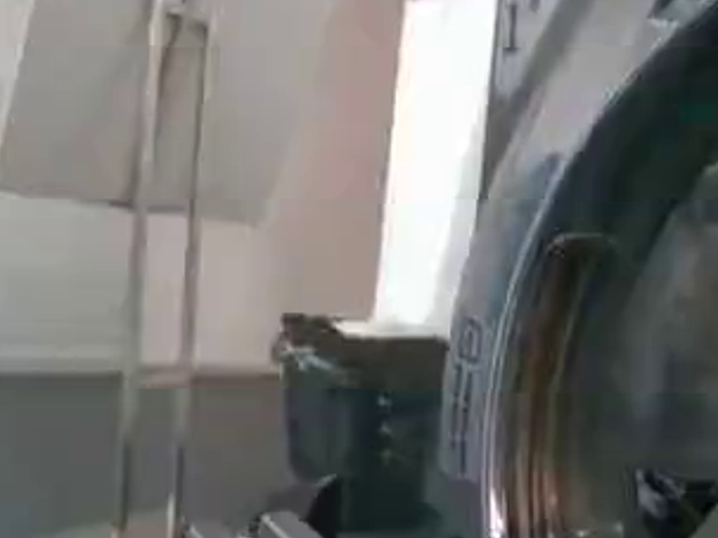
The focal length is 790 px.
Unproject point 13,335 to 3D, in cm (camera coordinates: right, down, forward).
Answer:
(-128.6, 25.5, 312.0)

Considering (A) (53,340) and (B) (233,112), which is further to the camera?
(A) (53,340)

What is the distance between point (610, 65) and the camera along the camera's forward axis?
14.99 inches

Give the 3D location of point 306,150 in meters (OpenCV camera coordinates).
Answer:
(-0.204, -0.489, 3.361)

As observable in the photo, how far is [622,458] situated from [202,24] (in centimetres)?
128.7

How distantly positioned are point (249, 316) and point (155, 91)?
1954mm

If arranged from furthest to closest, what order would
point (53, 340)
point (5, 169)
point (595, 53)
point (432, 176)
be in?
point (53, 340)
point (432, 176)
point (5, 169)
point (595, 53)

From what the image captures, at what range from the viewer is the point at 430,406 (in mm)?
1852

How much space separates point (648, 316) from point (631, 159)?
0.096 metres

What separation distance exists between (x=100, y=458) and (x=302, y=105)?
1146 millimetres

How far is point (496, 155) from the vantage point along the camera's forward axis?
0.500 m

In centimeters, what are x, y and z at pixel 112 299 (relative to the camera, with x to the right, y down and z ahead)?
(-95.3, 12.6, 322.3)

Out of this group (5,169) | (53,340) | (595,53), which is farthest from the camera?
(53,340)

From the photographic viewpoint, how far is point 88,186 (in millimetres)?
1509

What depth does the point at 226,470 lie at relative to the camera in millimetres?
2166

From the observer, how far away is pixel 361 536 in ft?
5.770

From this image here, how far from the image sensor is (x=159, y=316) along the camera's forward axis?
3236 millimetres

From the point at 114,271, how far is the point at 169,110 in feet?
5.938

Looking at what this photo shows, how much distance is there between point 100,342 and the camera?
126.72 inches

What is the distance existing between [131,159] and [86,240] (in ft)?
5.754

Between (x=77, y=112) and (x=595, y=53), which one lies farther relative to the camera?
(x=77, y=112)

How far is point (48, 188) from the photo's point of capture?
1.464 meters

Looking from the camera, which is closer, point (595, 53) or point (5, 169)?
point (595, 53)
